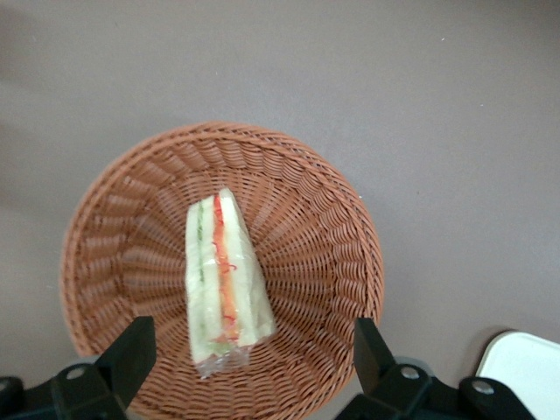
1. Would pixel (319, 298) be more than 20 cm from the camera in this shot? (yes/no)
Yes.
2. Would pixel (383, 51) be more than 20 cm from the camera in this shot? (yes/no)
Yes.
3. Would pixel (321, 316) be more than 50 cm from the camera in this shot? (yes/no)
No.
4. Would the tray seen at (525, 372) be more than 20 cm from the camera in this shot? (yes/no)
Yes.
5. Would pixel (264, 334) be more than 15 cm from the camera in this shot? (yes/no)
Yes.
6. Would pixel (336, 199) be more than 40 cm from the camera in this shot? (yes/no)
No.
